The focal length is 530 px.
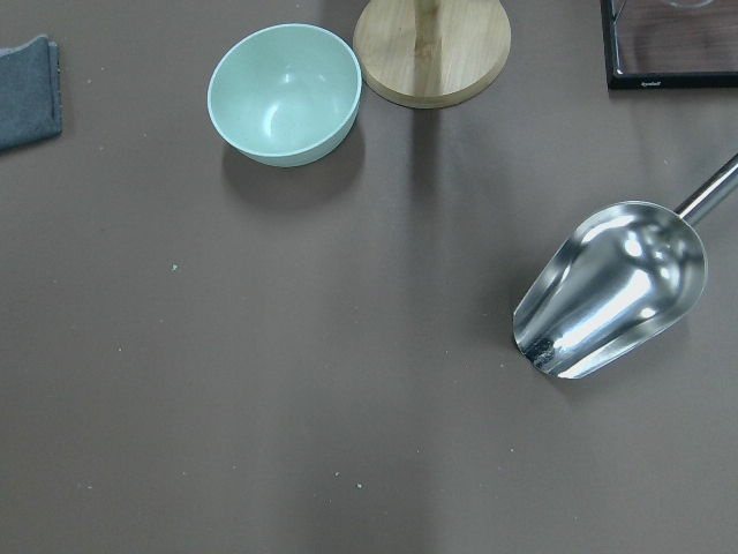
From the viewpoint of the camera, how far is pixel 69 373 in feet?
1.512

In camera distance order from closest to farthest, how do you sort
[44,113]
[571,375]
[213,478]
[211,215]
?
[571,375]
[213,478]
[211,215]
[44,113]

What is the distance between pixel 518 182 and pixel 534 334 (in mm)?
136

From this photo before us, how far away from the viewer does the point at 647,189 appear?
44.7 centimetres

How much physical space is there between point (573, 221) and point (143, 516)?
1.382 feet

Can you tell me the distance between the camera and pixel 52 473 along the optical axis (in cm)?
43.7

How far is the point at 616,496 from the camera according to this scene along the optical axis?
382 millimetres

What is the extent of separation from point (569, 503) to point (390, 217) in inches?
10.36

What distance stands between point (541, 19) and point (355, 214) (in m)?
0.262

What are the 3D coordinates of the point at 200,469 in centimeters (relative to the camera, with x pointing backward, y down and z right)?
(-42.4, 15.4, -13.5)

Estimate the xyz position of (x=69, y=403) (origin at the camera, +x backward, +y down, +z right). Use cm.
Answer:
(-45.3, 10.9, -25.6)

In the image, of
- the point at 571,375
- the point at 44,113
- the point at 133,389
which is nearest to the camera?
the point at 571,375

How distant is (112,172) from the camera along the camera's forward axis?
51.7cm

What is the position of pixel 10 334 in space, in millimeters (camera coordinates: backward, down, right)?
(-479, 53, -324)

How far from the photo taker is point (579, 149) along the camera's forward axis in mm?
465

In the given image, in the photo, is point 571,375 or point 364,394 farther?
point 364,394

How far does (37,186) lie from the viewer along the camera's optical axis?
52.3 cm

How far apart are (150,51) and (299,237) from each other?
27.3 cm

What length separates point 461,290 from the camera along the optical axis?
441mm

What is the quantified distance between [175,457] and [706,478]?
399 mm

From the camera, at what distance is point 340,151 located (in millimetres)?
493

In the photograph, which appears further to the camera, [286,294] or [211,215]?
[211,215]
